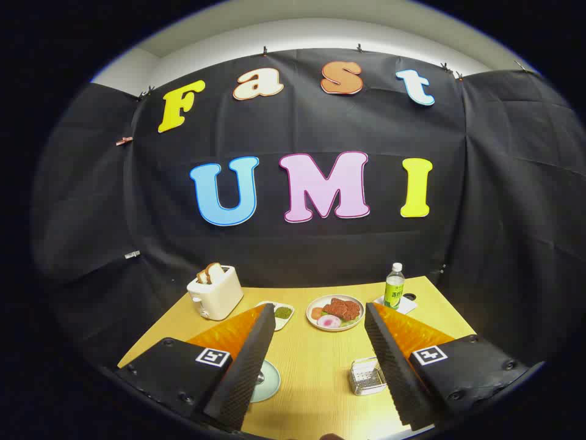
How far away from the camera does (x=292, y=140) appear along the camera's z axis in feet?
2.479

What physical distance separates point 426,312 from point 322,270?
1.645 ft

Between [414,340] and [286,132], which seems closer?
[414,340]

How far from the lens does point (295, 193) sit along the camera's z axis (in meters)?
0.807

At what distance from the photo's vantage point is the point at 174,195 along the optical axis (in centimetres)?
88.2

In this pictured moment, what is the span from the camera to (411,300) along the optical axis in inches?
23.44

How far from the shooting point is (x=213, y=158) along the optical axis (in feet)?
2.668

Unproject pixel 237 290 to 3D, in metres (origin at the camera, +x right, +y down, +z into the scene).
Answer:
(-0.248, 0.342, 0.795)

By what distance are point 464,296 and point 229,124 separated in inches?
58.44

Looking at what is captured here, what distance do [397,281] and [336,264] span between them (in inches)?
14.41

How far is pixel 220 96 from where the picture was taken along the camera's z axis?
735 millimetres

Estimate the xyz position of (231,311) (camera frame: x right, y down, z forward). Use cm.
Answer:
(-26.6, 42.3, 71.5)

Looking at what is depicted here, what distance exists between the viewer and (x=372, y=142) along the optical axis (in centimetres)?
71.8

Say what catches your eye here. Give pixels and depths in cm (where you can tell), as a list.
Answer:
- light wooden table (311, 366): 39.5 cm
- pale green round plate (266, 382)
- small square wire cutlery holder (366, 375)

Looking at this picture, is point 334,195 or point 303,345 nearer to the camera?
point 303,345

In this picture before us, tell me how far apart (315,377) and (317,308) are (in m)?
0.333

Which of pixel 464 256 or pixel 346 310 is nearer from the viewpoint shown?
pixel 346 310

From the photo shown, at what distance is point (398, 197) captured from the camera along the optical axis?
762 mm
